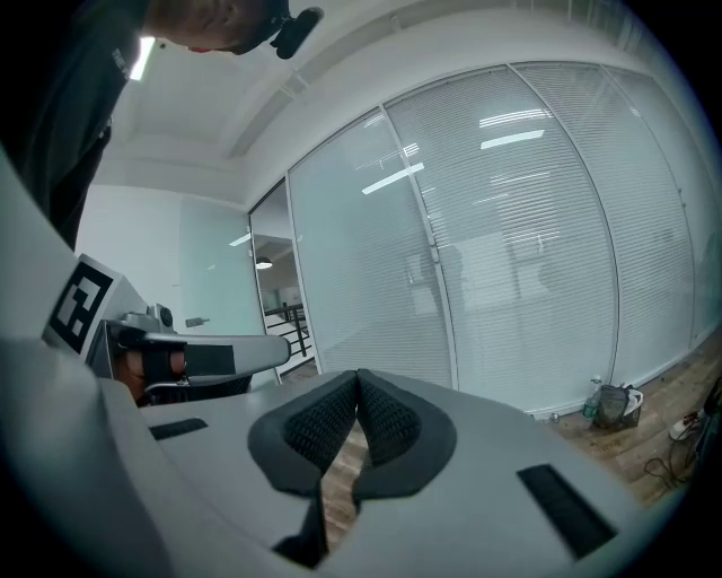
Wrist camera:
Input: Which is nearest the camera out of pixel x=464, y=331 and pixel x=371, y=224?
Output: Pixel x=464, y=331
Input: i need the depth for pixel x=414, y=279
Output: 102.3 cm
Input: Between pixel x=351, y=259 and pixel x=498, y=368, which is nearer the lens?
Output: Pixel x=498, y=368
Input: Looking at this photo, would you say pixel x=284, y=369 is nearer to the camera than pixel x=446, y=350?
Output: No
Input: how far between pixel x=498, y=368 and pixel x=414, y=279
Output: 74.9 cm
